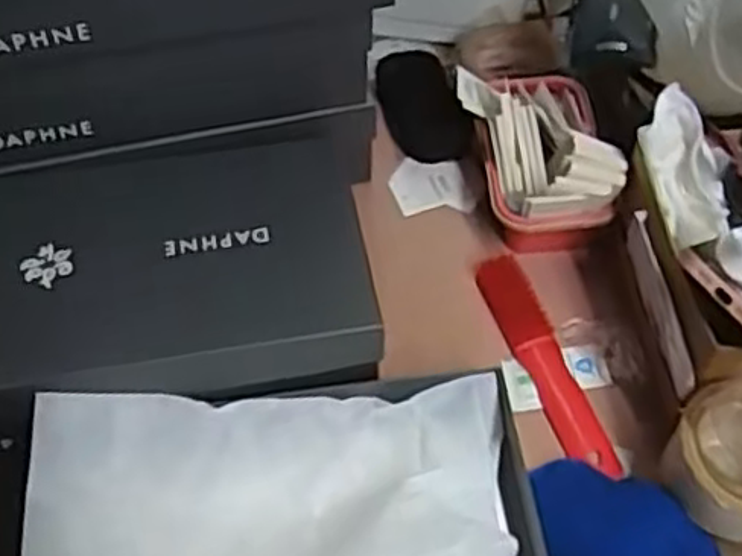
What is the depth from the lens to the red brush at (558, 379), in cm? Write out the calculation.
Opposite edges: (493, 256), (605, 473)
True size parallel to the image plane ≈ 18.1 cm
Size in pixels = √((605 - 493)² + (473 - 256)²) = 244 px
Focal length ≈ 920 px
Distance = focal length · true size / size in pixels = 920 · 18.1 / 244 = 68.2 cm
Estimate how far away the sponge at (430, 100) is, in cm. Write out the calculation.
Opposite edges: (391, 53), (451, 161)
True size parallel to the image plane ≈ 11.3 cm
Size in pixels = √((451 - 391)² + (161 - 53)²) = 124 px
Distance = focal length · true size / size in pixels = 920 · 11.3 / 124 = 83.8 cm
